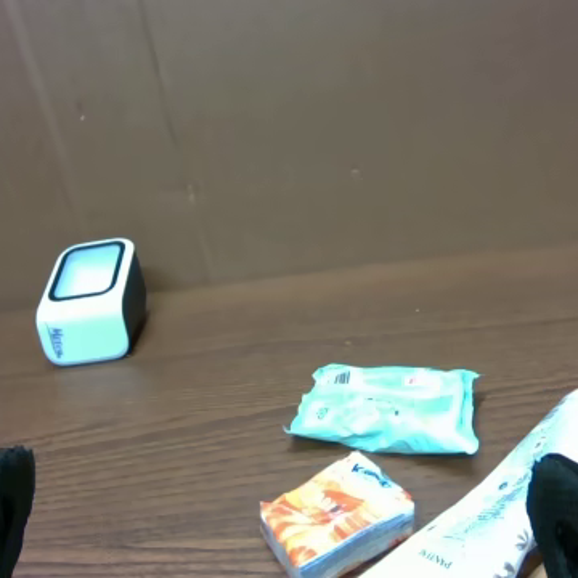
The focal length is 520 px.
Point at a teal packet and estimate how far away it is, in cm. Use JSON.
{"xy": [394, 410], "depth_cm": 34.9}
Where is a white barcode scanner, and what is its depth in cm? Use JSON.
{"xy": [90, 312], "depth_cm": 51.5}
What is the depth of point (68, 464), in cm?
39.5
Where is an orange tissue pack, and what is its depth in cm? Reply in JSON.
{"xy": [334, 522], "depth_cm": 27.3}
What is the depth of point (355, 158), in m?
0.597
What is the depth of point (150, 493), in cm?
35.2
